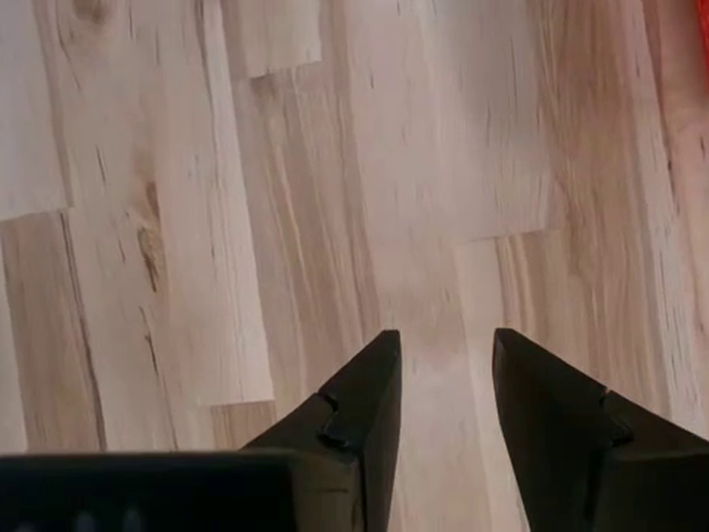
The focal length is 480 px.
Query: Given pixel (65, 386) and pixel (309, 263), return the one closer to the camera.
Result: pixel (309, 263)
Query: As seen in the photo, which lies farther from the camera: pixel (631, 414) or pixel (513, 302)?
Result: pixel (513, 302)
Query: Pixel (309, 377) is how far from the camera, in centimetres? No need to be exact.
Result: about 22 centimetres
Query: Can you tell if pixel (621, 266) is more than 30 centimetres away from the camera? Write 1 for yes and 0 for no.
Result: 0
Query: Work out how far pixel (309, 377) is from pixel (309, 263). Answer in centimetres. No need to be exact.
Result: about 5 centimetres
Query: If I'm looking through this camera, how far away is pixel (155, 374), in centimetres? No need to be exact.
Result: about 24 centimetres
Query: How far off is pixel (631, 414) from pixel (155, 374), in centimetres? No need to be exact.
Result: about 22 centimetres
